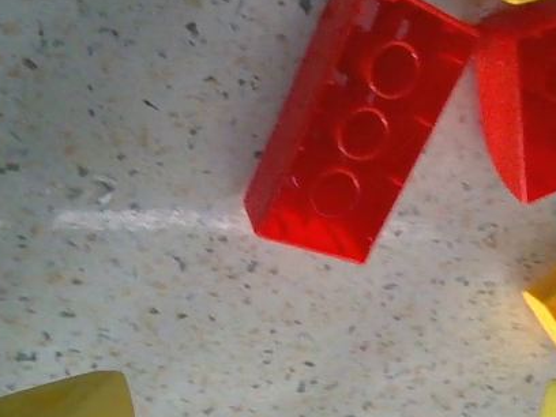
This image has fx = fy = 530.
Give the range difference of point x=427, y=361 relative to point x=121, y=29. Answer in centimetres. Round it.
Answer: 7
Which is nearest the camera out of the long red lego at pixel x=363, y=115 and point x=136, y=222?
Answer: long red lego at pixel x=363, y=115
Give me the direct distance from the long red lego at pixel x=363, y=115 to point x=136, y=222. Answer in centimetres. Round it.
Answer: 7
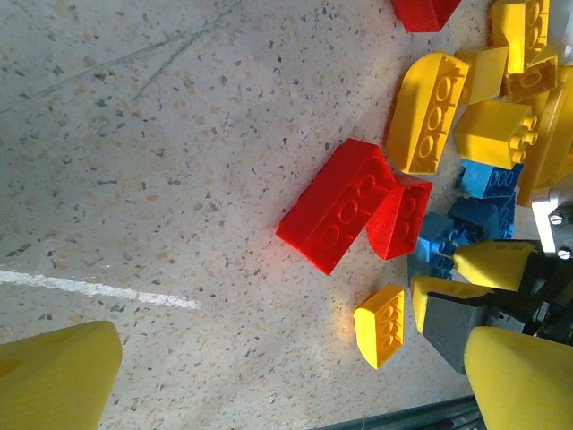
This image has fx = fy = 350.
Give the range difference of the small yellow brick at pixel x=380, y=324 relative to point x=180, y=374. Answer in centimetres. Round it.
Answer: 7
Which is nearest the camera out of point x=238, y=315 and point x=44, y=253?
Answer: point x=44, y=253
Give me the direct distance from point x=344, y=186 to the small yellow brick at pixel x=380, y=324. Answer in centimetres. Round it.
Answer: 12
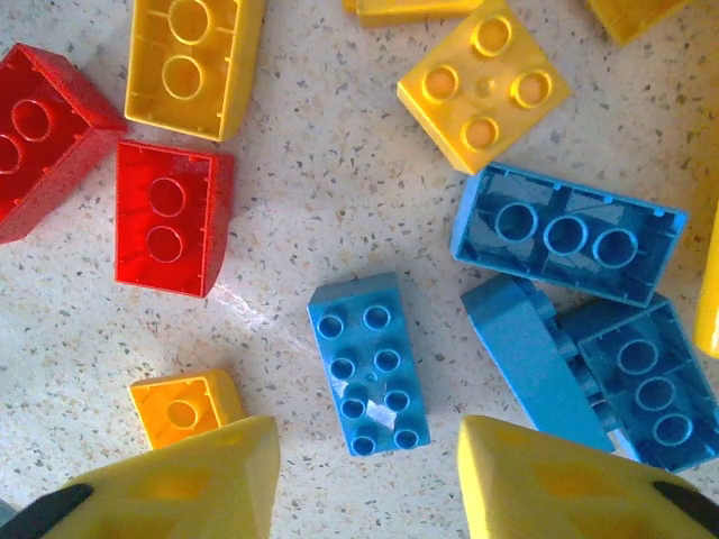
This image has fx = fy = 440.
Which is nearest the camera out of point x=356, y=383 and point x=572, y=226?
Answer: point x=572, y=226
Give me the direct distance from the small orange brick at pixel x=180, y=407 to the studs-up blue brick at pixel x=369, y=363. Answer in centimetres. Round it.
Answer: 7
